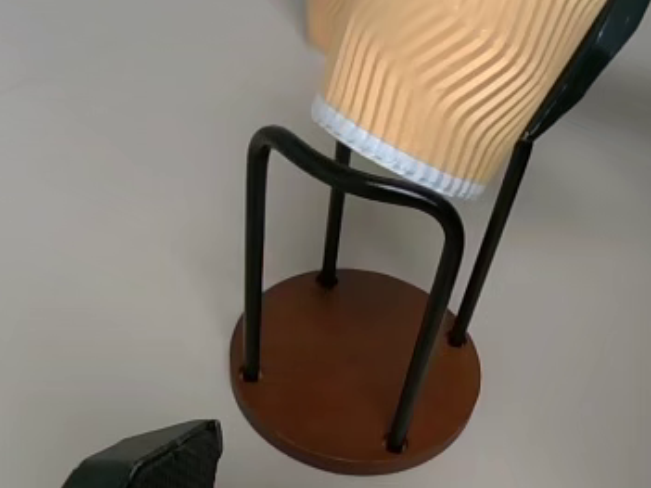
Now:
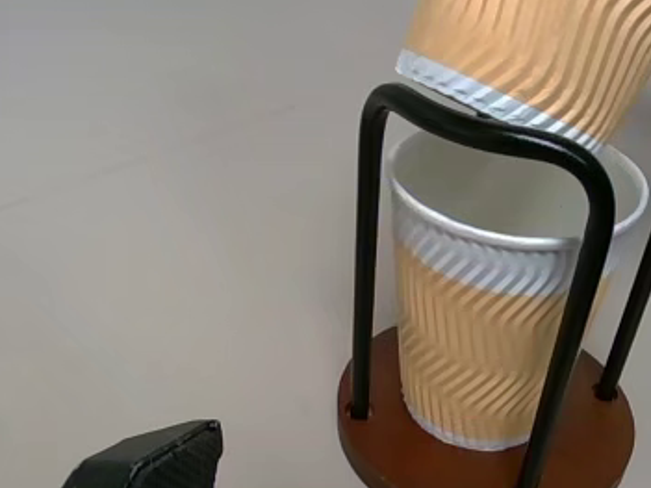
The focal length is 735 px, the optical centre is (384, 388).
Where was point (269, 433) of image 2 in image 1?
[170, 399]
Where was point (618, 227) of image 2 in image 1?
[465, 234]
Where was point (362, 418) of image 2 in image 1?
[254, 379]
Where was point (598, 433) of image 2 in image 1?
[451, 375]
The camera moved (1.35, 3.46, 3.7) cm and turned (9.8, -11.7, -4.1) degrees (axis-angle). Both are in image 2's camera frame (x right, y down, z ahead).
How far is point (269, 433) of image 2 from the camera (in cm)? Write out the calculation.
Match in image 1: (170, 399)
Lens distortion: small
Without the rotation = (170, 399) rotated by (-9.8, 11.7, 4.1) degrees = (319, 514)
Parallax in y = 514 - 433 = 81 px
Pixels from centre = 514 - 388 = 126 px
Depth = (focal length × move down - pixels from centre × move ahead) / parallax = (735 × 3.46 - 126 × 3.7) / 81 = (2543.1 - 466.2) / 81 = 2076.9 / 81 = 25.6 cm
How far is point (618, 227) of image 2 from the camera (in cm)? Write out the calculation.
Match in image 1: (465, 234)
Lens distortion: small
Without the rotation = (465, 234) rotated by (-9.8, 11.7, 4.1) degrees = (626, 370)
Parallax in y = 370 - 227 = 143 px
Pixels from centre = 370 - 388 = -18 px
Depth = (focal length × move down - pixels from centre × move ahead) / parallax = (735 × 3.46 - (-18) × 3.7) / 143 = (2543.1 - (-66.6)) / 143 = 2609.7 / 143 = 18.2 cm
